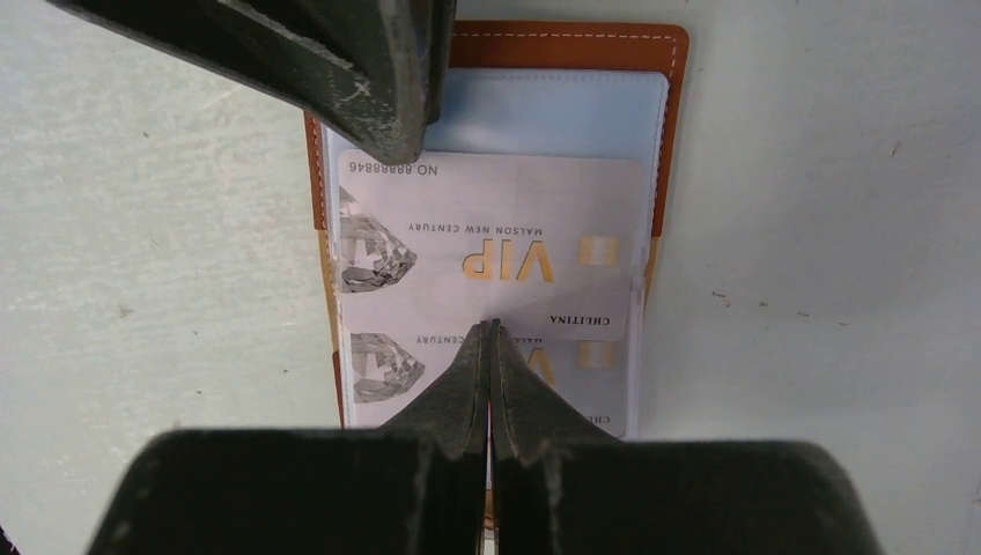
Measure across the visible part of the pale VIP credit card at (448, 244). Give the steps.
Actual size ≈ 8.9 cm
Edge pixels: (336, 241), (640, 250)
Size in pixels = √((640 − 336)² + (250 − 241)²) = 304 px
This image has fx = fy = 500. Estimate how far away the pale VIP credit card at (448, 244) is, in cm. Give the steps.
Distance = focal length × actual size ÷ size in pixels = 500 × 8.9 ÷ 304 = 14.6 cm
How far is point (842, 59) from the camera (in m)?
0.139
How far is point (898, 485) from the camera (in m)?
0.199
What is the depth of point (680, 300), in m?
0.166
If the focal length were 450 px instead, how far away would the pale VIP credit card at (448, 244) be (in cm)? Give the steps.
Distance = focal length × actual size ÷ size in pixels = 450 × 8.9 ÷ 304 = 13.2 cm
